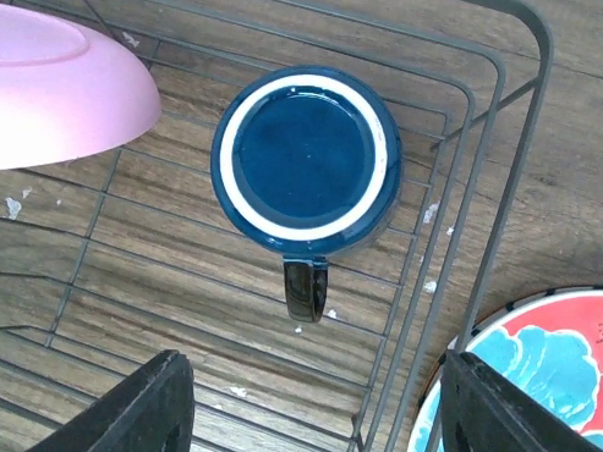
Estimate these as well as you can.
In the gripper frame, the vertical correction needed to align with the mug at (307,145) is 0.010 m up.
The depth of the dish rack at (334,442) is 0.287 m.
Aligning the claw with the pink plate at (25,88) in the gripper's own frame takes 0.116 m to the left and 0.035 m up.
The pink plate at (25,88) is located 0.167 m from the end effector's fingertips.
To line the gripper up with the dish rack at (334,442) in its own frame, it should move 0.012 m to the right and 0.179 m down.
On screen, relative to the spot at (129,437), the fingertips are higher.
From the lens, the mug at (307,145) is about 0.201 m away.
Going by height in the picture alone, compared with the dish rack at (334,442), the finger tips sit higher.
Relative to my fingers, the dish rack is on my right.
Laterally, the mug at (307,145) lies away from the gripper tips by 0.004 m to the left.
